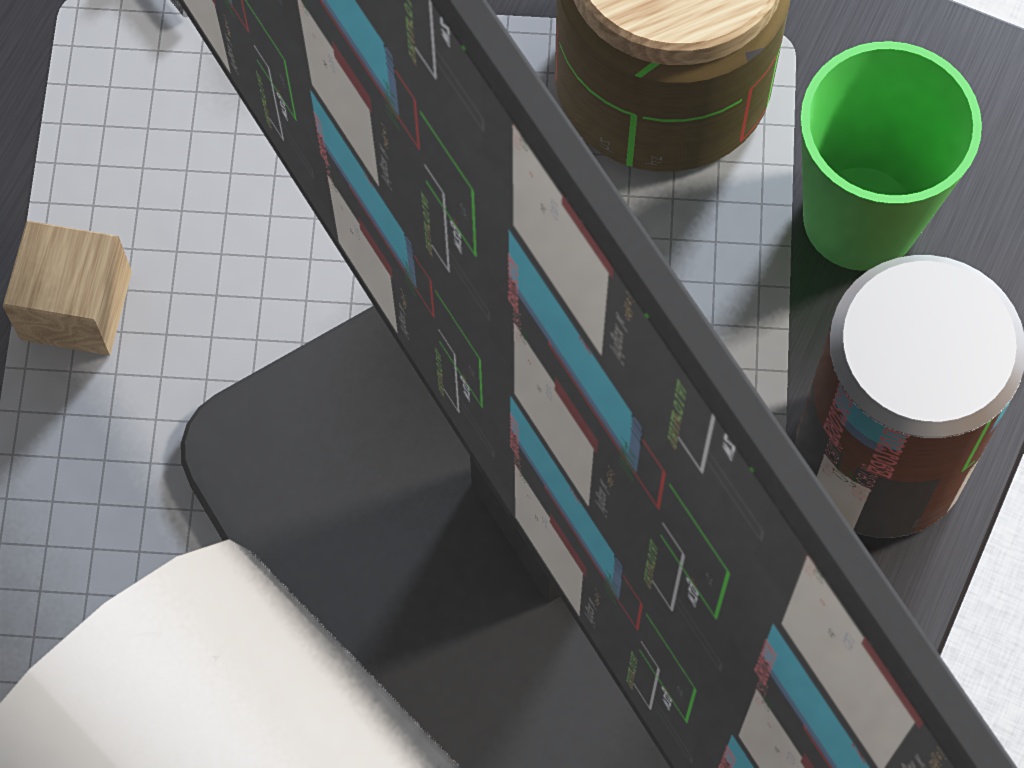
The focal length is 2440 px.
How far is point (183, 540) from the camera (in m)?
0.92
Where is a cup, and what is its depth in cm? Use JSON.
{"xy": [882, 147], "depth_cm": 95.7}
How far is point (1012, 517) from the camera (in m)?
1.73
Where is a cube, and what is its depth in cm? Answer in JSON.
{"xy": [68, 287], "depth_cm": 91.9}
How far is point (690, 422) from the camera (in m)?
0.53
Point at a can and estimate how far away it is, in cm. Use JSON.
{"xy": [909, 391], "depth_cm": 81.2}
